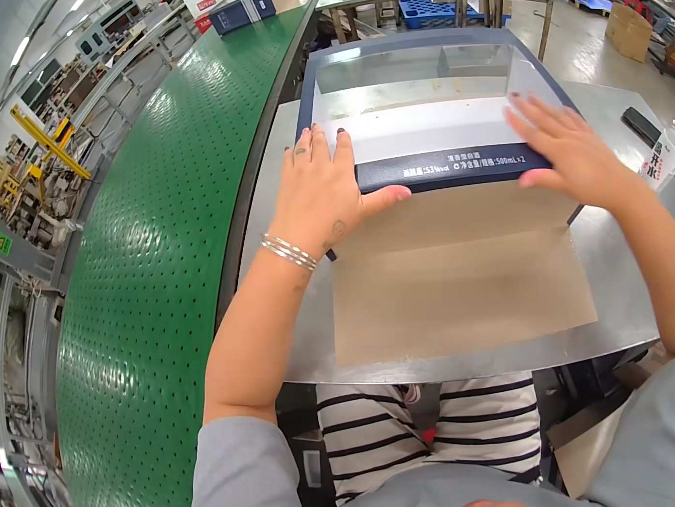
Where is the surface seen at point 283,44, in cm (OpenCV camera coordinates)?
(-22.2, -76.0, 89.1)

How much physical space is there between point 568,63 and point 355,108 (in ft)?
7.770

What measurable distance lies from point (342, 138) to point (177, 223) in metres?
0.470

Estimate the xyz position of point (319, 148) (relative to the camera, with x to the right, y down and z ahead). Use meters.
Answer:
(-0.023, -0.118, 0.323)

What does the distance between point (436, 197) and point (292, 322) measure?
271 mm

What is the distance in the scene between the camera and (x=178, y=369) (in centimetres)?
46.4

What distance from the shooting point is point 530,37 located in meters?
1.832

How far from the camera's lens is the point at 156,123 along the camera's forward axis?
0.916m

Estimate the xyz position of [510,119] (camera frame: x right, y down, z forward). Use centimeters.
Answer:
(19.4, -15.7, 27.5)

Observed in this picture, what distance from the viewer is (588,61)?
1.436 m

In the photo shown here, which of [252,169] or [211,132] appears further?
[211,132]

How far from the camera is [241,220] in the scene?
54.8 cm

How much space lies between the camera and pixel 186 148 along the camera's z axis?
2.425 ft

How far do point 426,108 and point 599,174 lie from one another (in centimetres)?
40.9

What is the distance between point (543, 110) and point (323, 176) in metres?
0.271

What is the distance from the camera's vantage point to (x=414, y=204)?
417 millimetres

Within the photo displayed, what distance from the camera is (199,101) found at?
858 millimetres

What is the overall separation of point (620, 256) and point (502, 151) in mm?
301

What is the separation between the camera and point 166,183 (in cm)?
69.8
